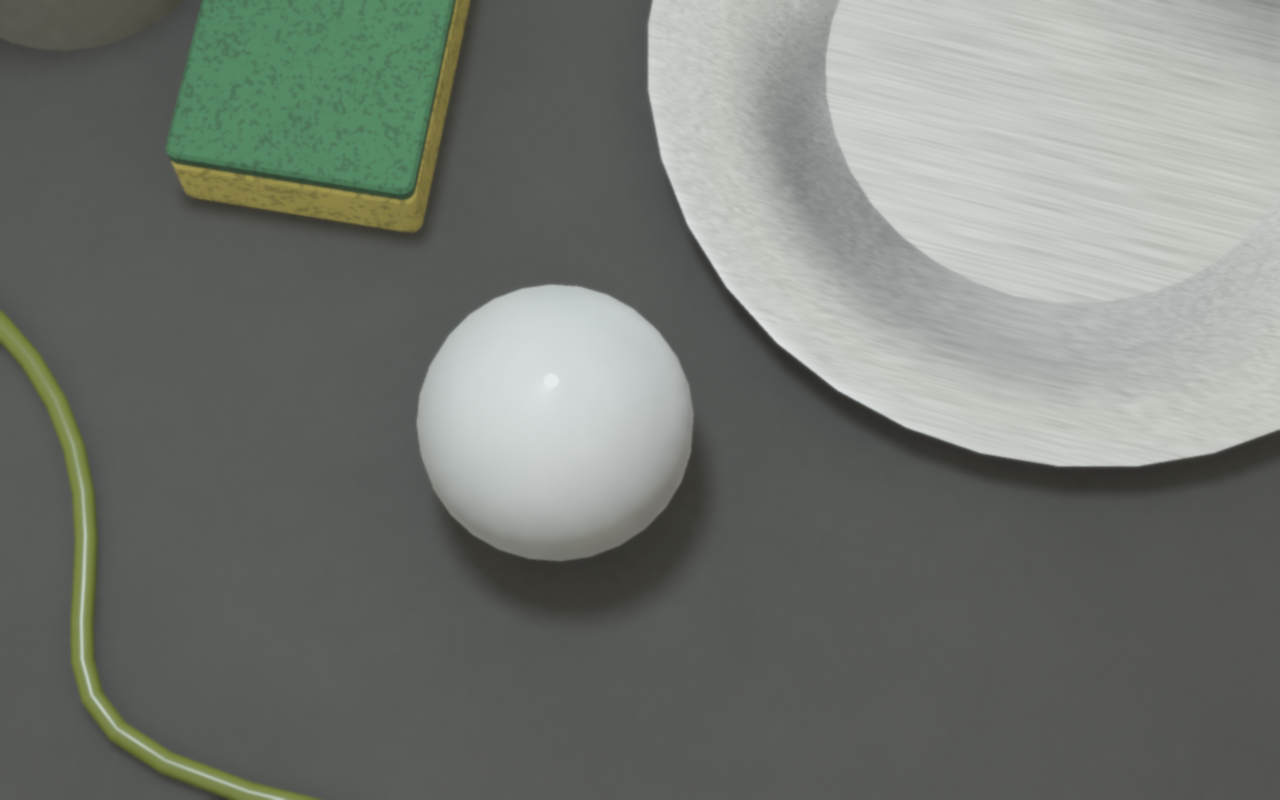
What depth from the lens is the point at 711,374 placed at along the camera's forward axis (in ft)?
2.029

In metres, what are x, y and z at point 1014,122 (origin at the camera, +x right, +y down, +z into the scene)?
(0.099, -0.074, 0.635)

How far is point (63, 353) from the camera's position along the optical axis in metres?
0.619

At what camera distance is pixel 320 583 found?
23.67 inches

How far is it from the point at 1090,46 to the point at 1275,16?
51 millimetres

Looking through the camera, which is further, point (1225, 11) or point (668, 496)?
point (1225, 11)

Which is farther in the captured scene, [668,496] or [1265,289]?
[1265,289]

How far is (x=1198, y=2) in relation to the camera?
64.6cm

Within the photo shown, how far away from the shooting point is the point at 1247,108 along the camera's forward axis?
25.08 inches

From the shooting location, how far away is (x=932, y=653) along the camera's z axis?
596mm

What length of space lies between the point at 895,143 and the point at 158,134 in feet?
0.643

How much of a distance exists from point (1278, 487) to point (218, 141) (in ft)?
0.929

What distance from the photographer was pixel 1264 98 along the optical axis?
0.638 metres

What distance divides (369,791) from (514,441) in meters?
0.102

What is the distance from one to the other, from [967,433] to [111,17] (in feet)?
0.820

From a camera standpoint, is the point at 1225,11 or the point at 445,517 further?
the point at 1225,11

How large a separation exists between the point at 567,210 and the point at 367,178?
5.8 centimetres

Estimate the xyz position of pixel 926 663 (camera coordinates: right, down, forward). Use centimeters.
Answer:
(7.1, 6.6, 59.6)

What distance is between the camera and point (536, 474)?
548mm

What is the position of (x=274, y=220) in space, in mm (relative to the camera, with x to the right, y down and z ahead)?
(-96, -47, 631)

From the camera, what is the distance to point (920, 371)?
605 millimetres
